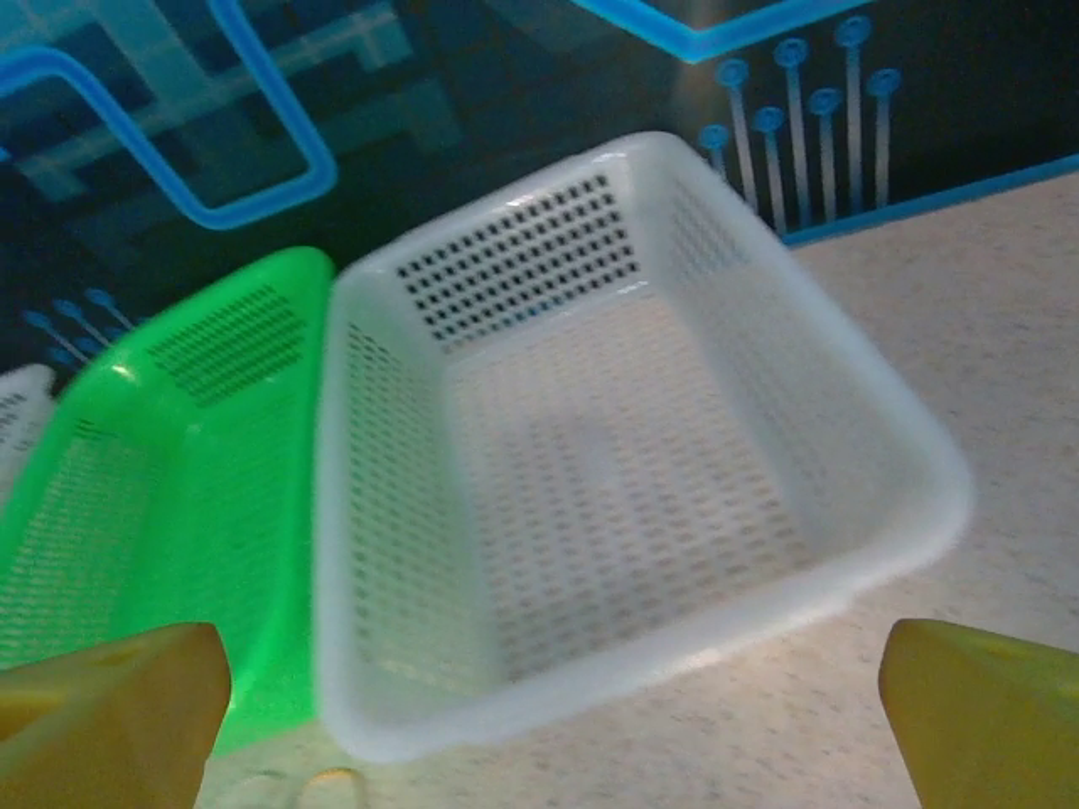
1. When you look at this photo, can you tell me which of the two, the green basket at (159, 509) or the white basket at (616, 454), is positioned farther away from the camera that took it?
The green basket is more distant.
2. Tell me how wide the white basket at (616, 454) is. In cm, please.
Roughly 26.1 centimetres.
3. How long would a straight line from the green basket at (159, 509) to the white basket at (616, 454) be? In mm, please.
Best guess: 379 millimetres.
